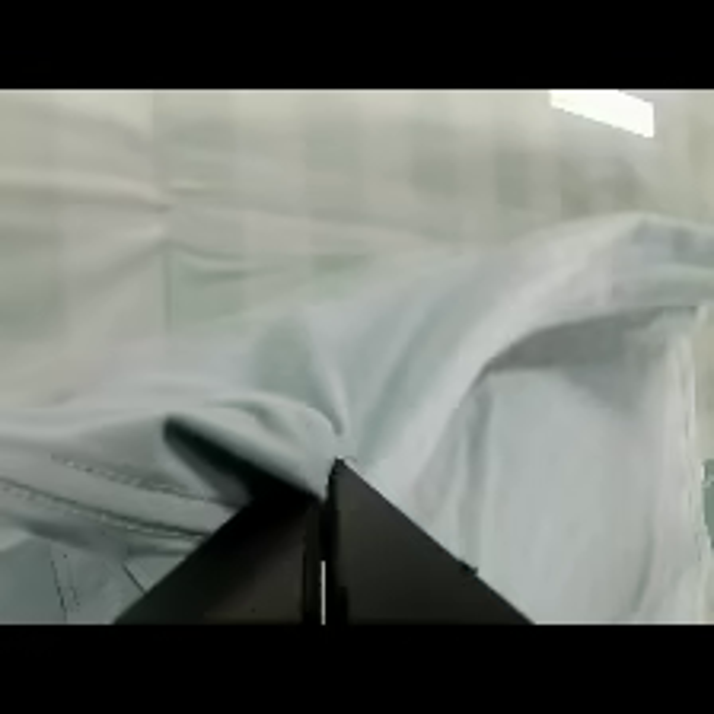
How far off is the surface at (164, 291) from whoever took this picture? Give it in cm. around 29.4 cm
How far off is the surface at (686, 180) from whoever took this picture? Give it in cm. around 65.4 cm
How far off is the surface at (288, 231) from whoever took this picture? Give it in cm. around 34.0 cm
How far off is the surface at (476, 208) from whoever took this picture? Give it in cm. around 43.9 cm
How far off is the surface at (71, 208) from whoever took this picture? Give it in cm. around 27.1 cm
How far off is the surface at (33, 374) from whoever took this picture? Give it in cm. around 25.8 cm
